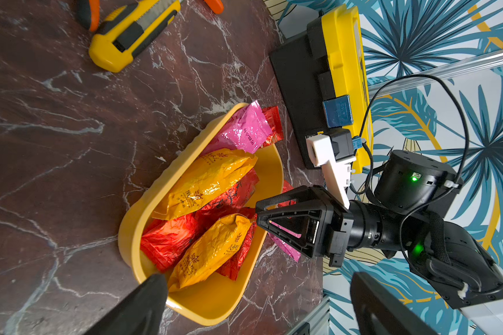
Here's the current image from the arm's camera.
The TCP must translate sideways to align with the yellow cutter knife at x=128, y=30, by 13.1 cm left.
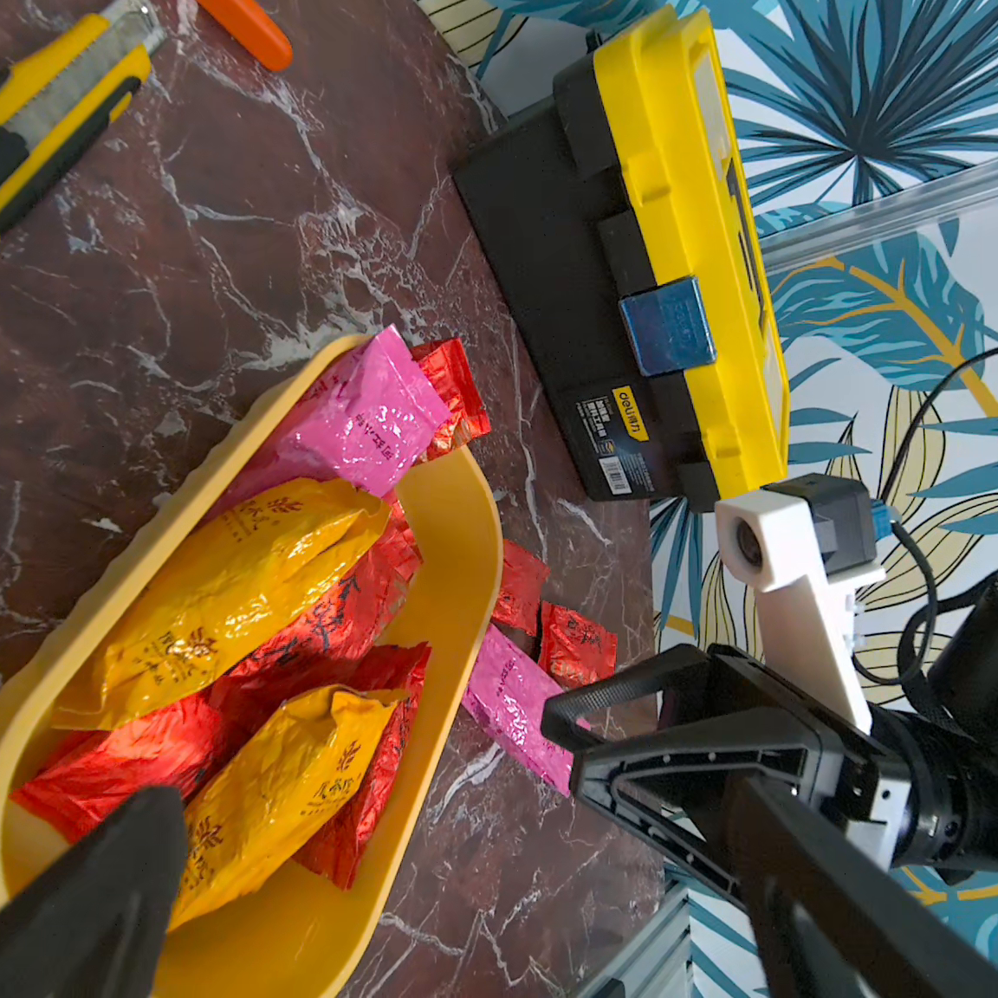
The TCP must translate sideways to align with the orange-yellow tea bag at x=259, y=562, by 6.4 cm left.
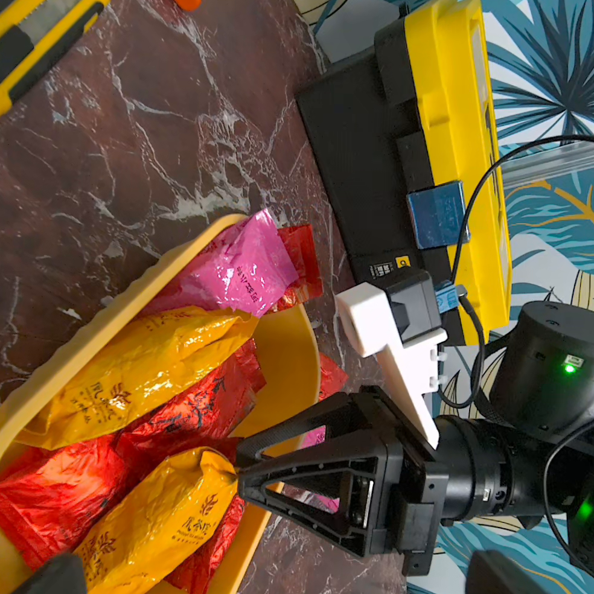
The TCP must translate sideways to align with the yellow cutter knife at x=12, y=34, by 12.9 cm left.
